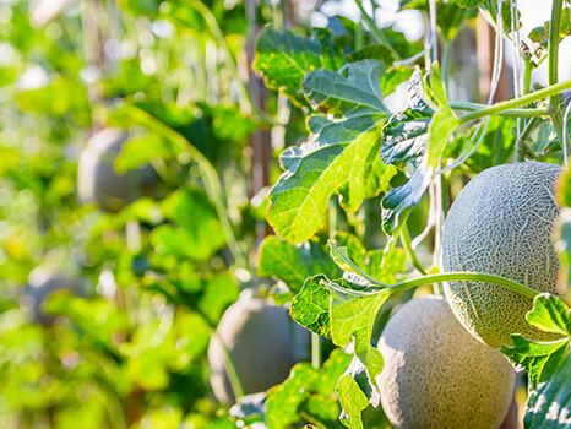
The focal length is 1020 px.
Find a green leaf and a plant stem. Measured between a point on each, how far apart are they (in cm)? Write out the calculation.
Green leaf: at (333, 151), depth ≈ 93.3 cm
Plant stem: at (548, 93), depth ≈ 74.1 cm
Gap in the image plane ≈ 16.7 cm
Depth gap = 93.3 - 74.1 = 19.2 cm
Distance = √(gap in the image plane² + depth gap²) = √(16.7² + 19.2²) = 25.4 cm
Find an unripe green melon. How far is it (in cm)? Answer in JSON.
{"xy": [502, 248], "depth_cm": 79.2}
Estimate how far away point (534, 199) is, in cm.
79.2
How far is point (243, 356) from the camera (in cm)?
128.3
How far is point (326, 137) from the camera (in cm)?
93.0
